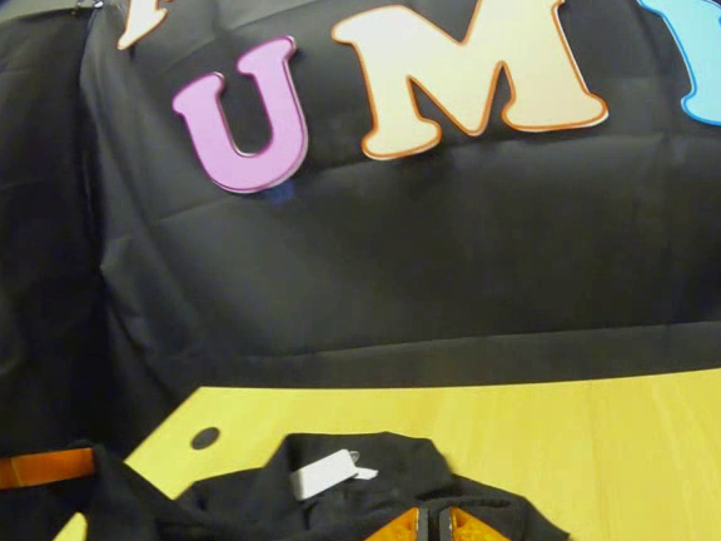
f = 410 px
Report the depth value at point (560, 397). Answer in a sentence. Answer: The camera is separated from point (560, 397) by 0.418 m.
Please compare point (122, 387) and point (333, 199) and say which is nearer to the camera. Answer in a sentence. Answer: Of point (122, 387) and point (333, 199), nearest the camera position is point (333, 199).
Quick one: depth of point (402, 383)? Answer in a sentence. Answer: From the lens, point (402, 383) is about 0.748 m away.
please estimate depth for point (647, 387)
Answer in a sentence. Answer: The distance from the camera to point (647, 387) is 0.377 m.
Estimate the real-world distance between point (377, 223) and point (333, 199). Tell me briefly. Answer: Straight-line distance, point (377, 223) to point (333, 199): 0.087 m.
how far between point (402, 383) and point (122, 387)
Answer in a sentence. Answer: Going straight from point (402, 383) to point (122, 387) covers 0.701 m.
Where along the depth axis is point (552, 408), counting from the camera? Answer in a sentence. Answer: Along the camera's viewing axis, point (552, 408) is 0.402 m out.
